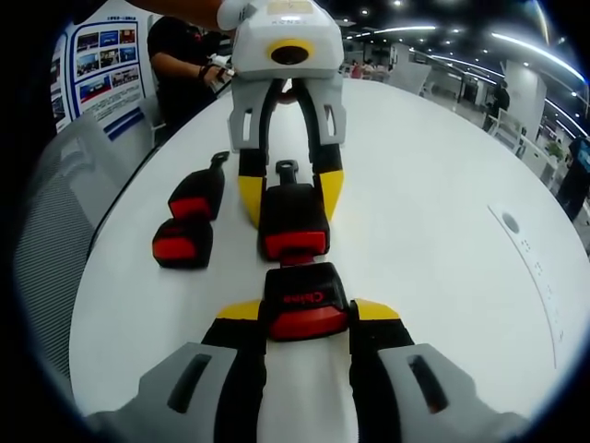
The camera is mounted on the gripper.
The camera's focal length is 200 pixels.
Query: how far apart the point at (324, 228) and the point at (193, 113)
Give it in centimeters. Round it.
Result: 113 centimeters
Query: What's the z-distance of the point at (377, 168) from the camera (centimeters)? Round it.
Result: 25 centimeters
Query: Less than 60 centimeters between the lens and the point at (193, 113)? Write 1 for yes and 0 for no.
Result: 0
